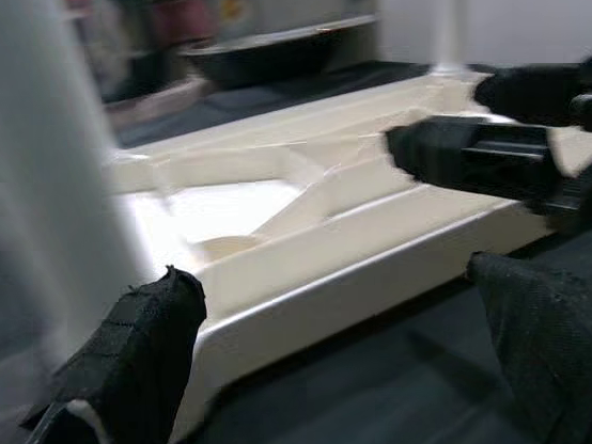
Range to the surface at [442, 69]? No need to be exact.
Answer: Roughly 57 cm.
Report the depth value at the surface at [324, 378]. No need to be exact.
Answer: Roughly 22 cm.
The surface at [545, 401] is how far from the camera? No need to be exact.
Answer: Roughly 7 cm.
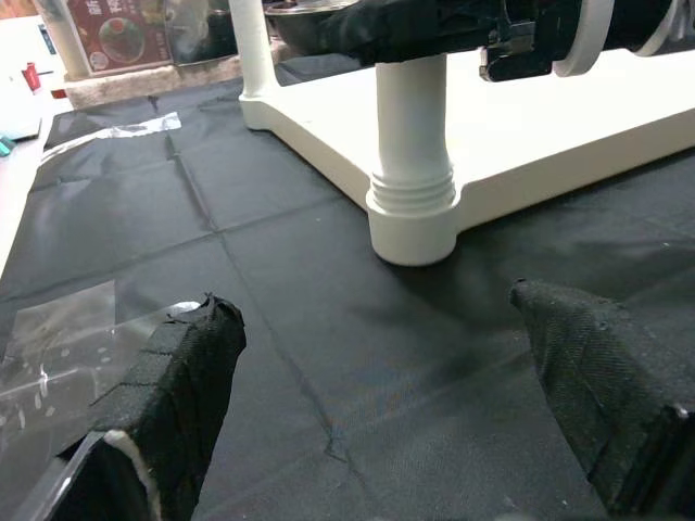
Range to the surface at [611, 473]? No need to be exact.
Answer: Roughly 7 cm.
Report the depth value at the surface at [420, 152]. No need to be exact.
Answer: Roughly 24 cm.
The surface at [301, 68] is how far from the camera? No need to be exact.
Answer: Roughly 76 cm.
